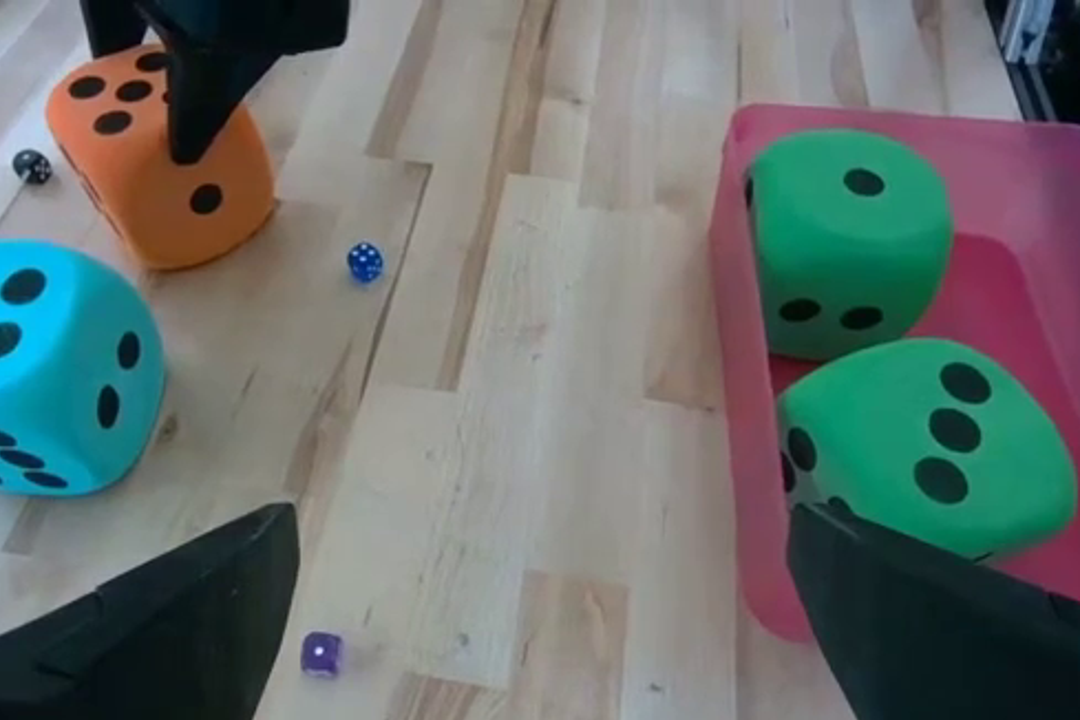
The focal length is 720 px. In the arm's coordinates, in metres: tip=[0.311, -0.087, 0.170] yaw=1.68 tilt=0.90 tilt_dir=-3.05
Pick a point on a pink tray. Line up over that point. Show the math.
Pink tray: pixel (1063, 288)
Spot straight below the gripper: (499, 713)
Gap right in the picture ≈ 0.289 m
Gap up in the picture ≈ 0.199 m
Picture right, in the arm's axes = (cos(yaw), sin(yaw)) = (cos(1.68), sin(1.68)) = (-0.109, 0.994)
Picture up, in the arm's axes = (-sin(yaw), cos(yaw)) = (-0.994, -0.109)
Move = gap right × picture right + gap up × picture up = 0.289 × (-0.109, 0.994) + 0.199 × (-0.994, -0.109) = (-0.229, 0.266) m
Goal = tip + move = (0.311, -0.087) + (-0.229, 0.266) = (0.082, 0.179) m
Length of the move = √((-0.229)² + 0.266²) = 0.351 m
Lined up before moving (within 0.02 m)? 0.351 ≥ 0.02, so no
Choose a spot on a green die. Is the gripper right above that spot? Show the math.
Green die: pixel (922, 440)
Spot straight below the gripper: (499, 713)
Gap right in the picture ≈ 0.139 m
Gap up in the picture ≈ 0.072 m
Picture right, in the arm's axes = (cos(yaw), sin(yaw)) = (cos(1.68), sin(1.68)) = (-0.109, 0.994)
Picture up, in the arm's axes = (-sin(yaw), cos(yaw)) = (-0.994, -0.109)
Move = gap right × picture right + gap up × picture up = 0.139 × (-0.109, 0.994) + 0.072 × (-0.994, -0.109) = (-0.087, 0.130) m
Goal = tip + move = (0.311, -0.087) + (-0.087, 0.130) = (0.224, 0.043) m
Length of the move = √((-0.087)² + 0.130²) = 0.156 m
Lined up (within 0.02 m)? 0.156 ≥ 0.02, so no
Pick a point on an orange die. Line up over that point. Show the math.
Orange die: pixel (184, 210)
Spot straight below the gripper: (499, 713)
Gap right in the picture ≈ -0.152 m
Gap up in the picture ≈ 0.219 m
Picture right, in the arm's axes = (cos(yaw), sin(yaw)) = (cos(1.68), sin(1.68)) = (-0.109, 0.994)
Picture up, in the arm's axes = (-sin(yaw), cos(yaw)) = (-0.994, -0.109)
Move = gap right × picture right + gap up × picture up = -0.152 × (-0.109, 0.994) + 0.219 × (-0.994, -0.109) = (-0.201, -0.175) m
Goal = tip + move = (0.311, -0.087) + (-0.201, -0.175) = (0.110, -0.262) m
Length of the move = √((-0.201)² + (-0.175)²) = 0.267 m
Lined up before moving (within 0.02 m)? 0.267 ≥ 0.02, so no
